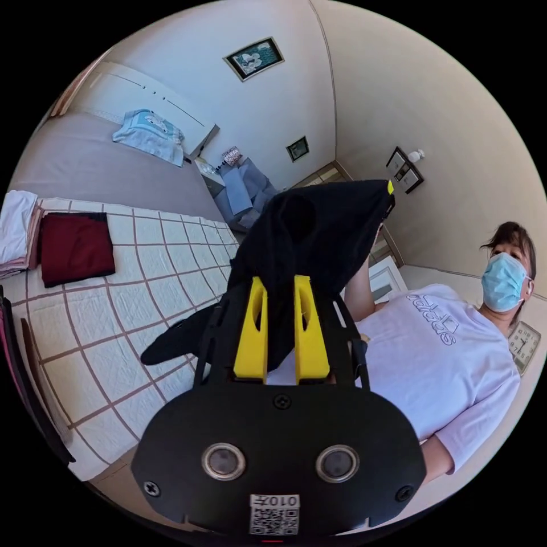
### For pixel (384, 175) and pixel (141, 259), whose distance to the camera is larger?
That's pixel (384, 175).

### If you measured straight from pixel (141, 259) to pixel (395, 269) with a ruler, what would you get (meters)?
Approximately 3.37 m.

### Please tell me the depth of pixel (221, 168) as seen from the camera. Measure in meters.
2.35 m.

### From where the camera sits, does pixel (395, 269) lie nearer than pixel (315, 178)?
Yes.

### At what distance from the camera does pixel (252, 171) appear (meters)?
About 2.68 m.

